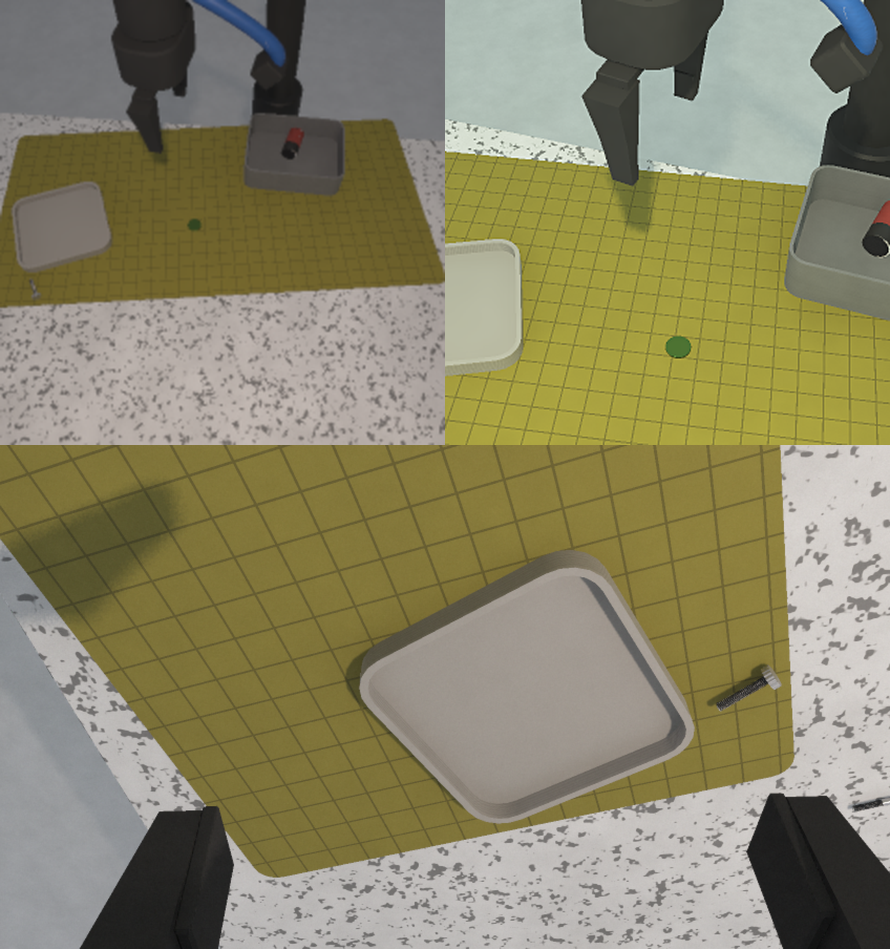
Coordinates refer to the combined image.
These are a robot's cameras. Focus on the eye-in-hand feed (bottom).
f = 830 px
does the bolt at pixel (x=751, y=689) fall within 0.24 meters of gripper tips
no
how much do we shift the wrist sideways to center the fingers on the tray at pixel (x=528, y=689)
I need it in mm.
43 millimeters right
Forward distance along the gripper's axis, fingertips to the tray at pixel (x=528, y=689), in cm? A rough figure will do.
23 centimeters
